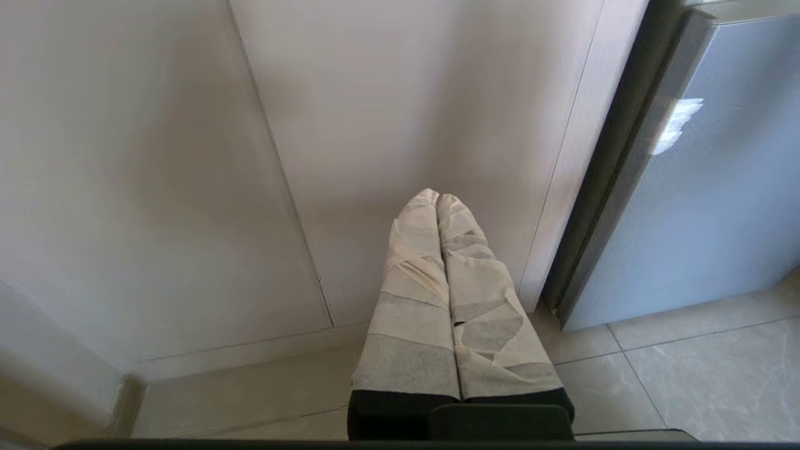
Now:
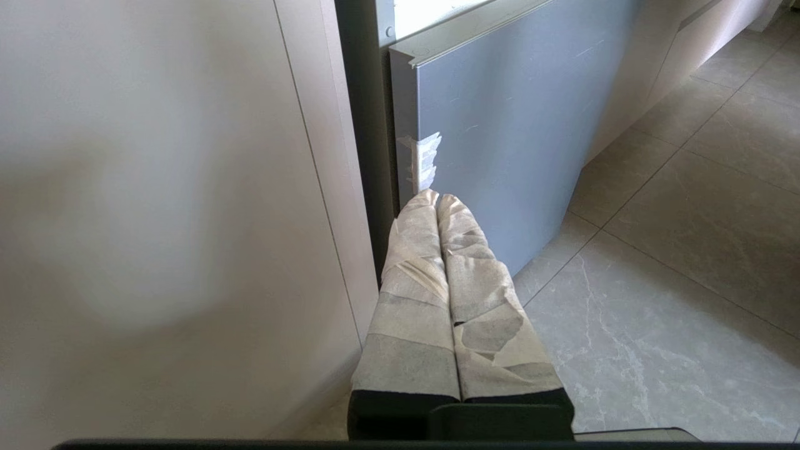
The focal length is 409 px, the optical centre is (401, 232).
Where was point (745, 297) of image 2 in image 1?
out of view
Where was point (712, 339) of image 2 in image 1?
out of view
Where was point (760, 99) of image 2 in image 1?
out of view
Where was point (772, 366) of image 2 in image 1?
out of view
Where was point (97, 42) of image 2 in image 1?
out of view
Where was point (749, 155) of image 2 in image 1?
out of view
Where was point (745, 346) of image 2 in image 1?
out of view
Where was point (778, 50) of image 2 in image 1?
out of view
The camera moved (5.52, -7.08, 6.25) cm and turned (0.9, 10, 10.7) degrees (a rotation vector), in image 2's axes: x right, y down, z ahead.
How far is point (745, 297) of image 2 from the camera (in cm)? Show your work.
Match in image 1: out of view, so can't triangulate
Depth by eye ≈ 109.6 cm
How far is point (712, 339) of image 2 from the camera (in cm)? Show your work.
Match in image 1: out of view, so can't triangulate
Depth by eye ≈ 102.5 cm
